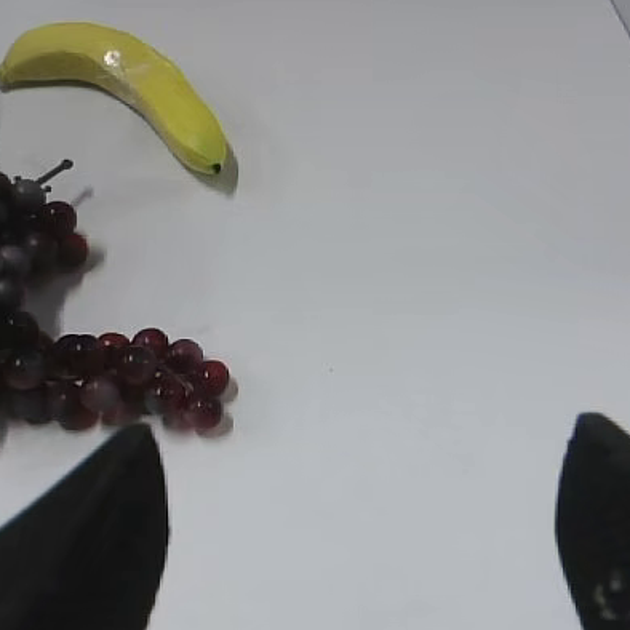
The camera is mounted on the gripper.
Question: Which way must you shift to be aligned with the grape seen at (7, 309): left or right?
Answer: left

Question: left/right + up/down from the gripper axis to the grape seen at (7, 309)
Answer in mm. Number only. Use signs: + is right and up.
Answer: [-160, -71]

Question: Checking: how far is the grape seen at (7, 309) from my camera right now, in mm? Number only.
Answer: 359

